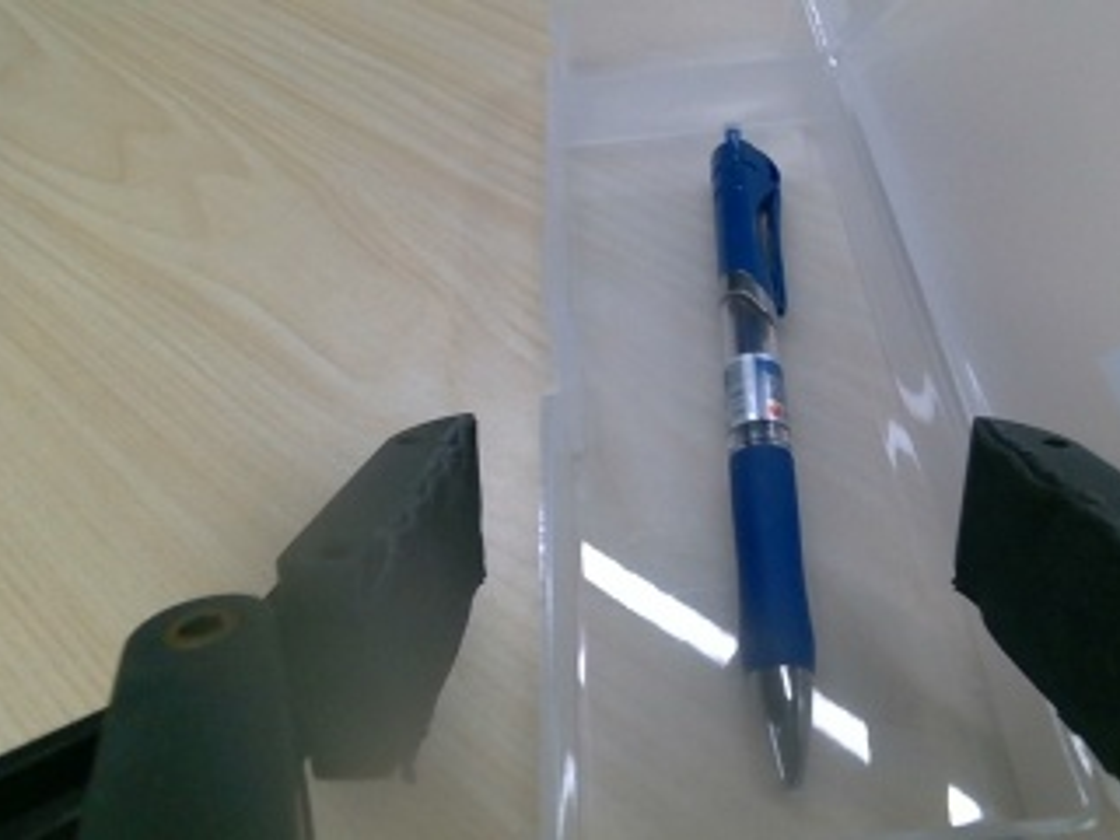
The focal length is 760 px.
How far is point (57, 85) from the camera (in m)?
0.243
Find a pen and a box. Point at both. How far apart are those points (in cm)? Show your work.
Pen: at (775, 638), depth: about 12.0 cm
Box: at (1090, 215), depth: about 18.0 cm
Difference across the image: about 11.9 cm
Depth difference = 18.0 - 12.0 = 6.0 cm
Total distance = sqrt(difference across the image^2 + depth difference^2) = sqrt(11.9^2 + 6.0^2) = 13.3 cm
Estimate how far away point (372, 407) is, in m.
0.162
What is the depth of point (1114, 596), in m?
0.071
